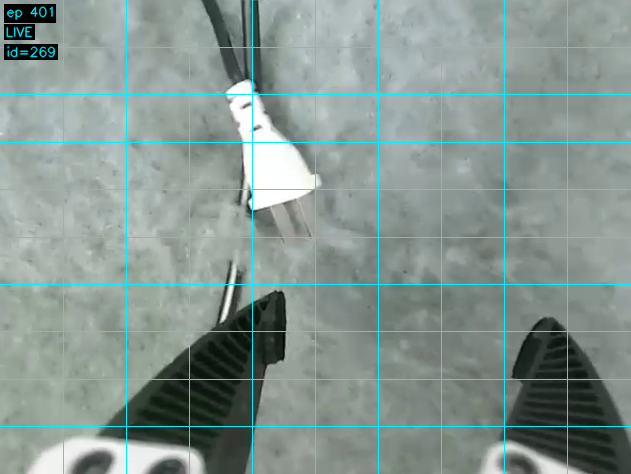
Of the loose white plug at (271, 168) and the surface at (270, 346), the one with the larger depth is the loose white plug at (271, 168).
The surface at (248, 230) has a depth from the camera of 15.4 centimetres.
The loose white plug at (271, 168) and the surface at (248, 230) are 2.7 centimetres apart.
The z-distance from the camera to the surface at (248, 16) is 14.6 centimetres.
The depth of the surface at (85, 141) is 14.4 centimetres.
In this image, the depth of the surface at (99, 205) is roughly 14.6 centimetres.
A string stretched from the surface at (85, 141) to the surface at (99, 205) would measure 2.1 centimetres.
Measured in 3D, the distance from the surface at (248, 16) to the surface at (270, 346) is 10.6 centimetres.
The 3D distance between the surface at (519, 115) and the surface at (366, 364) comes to 10.8 centimetres.
